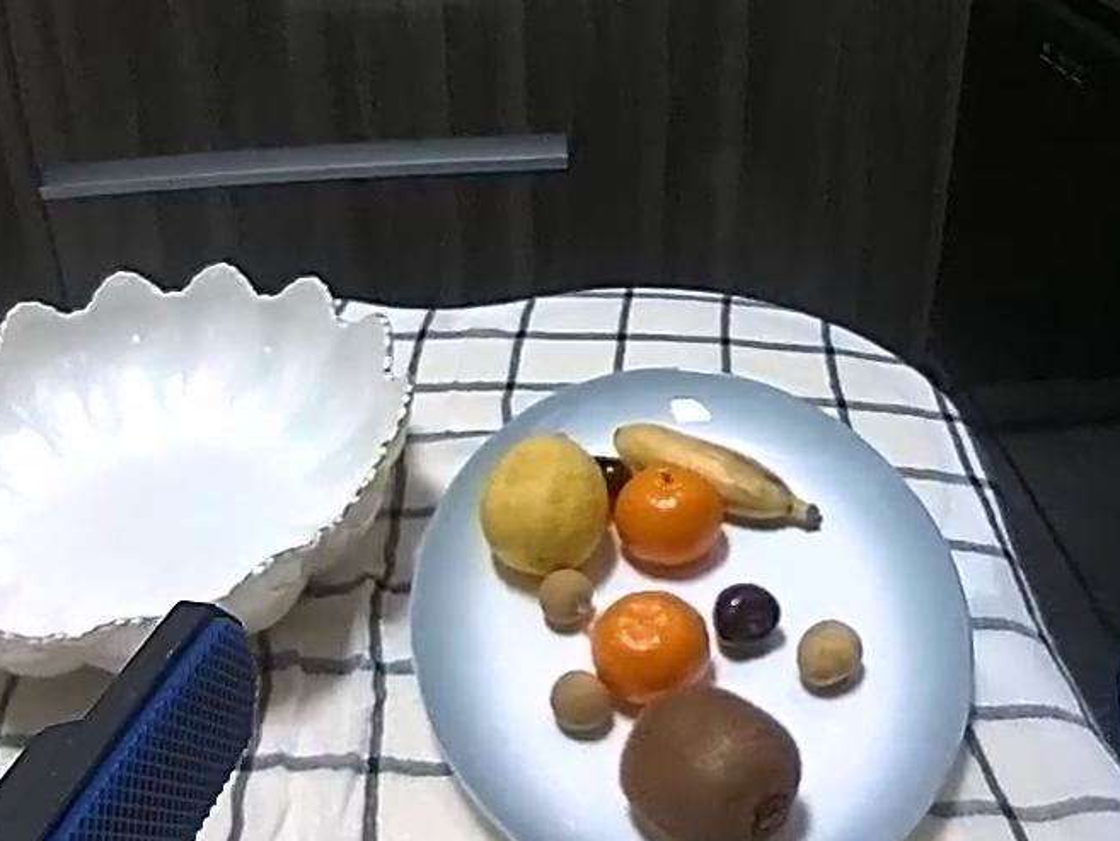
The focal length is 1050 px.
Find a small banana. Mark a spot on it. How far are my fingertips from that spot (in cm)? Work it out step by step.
Where the fingertips would meet: at (698, 590), depth: about 12.9 cm
Small banana: at (718, 473), depth: about 48.6 cm
Ahead = object depth - fingertip depth = 48.6 - 12.9 = 35.7 cm
Right of the fingertips: about 1.3 cm
Down from the fingertips: about 4.4 cm
Straight-line distance = sqrt(ahead^2 + right^2 + down^2) = sqrt(35.7^2 + 1.3^2 + 4.4^2) = 36.0 cm
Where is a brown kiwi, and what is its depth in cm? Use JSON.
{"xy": [708, 778], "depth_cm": 31.6}
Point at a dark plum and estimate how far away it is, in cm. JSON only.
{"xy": [745, 611], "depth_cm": 41.3}
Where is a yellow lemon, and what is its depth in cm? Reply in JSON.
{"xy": [542, 505], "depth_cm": 43.2}
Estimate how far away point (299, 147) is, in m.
1.027
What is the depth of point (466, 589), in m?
0.439
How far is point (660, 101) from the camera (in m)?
1.058
